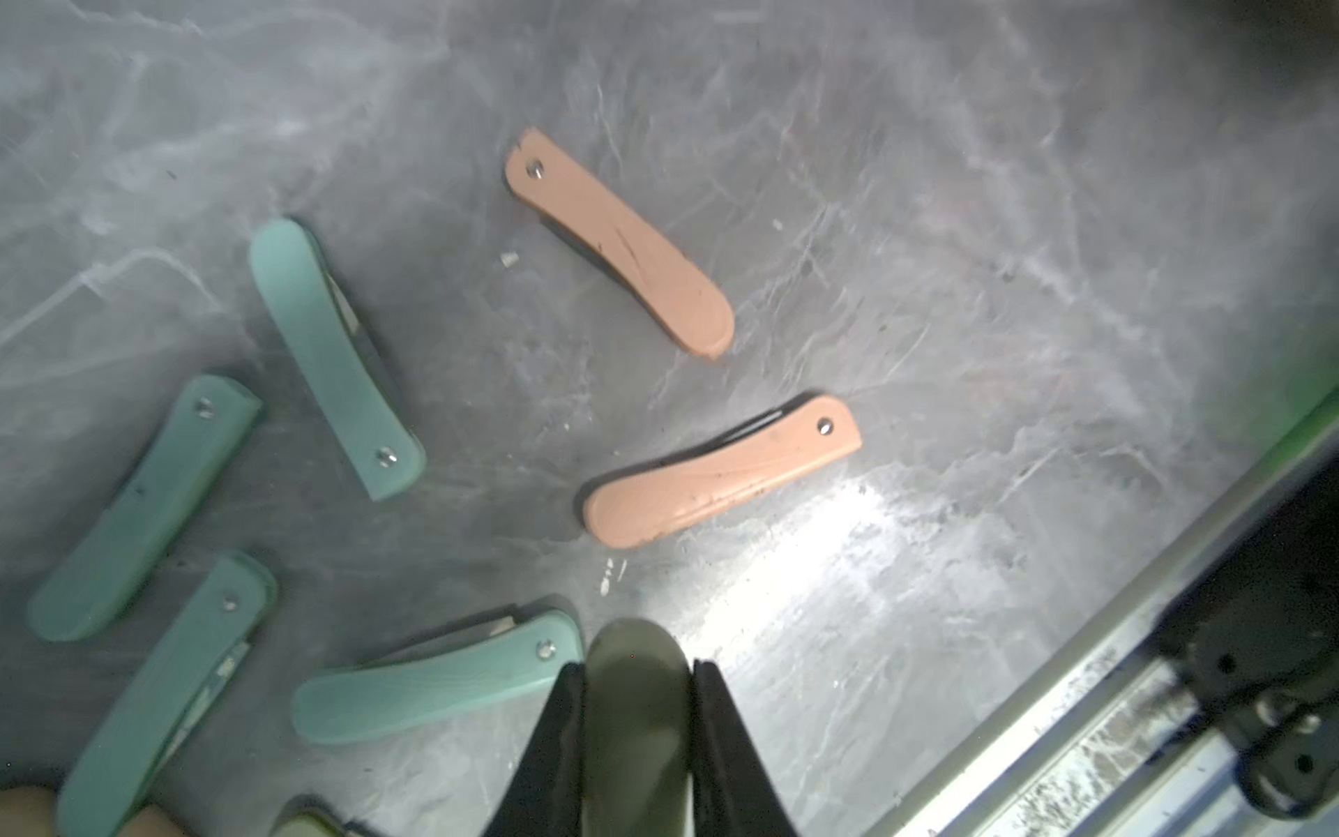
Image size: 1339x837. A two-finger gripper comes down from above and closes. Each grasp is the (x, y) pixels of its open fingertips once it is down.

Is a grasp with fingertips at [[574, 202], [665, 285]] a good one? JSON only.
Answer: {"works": false, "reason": "too_narrow"}

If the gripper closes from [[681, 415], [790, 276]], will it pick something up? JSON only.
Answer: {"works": false, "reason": "slips"}

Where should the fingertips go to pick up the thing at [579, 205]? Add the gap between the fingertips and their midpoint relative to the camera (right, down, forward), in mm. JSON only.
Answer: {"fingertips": [[587, 294], [663, 204]], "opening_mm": 42, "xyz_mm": [-8, -58, 168]}

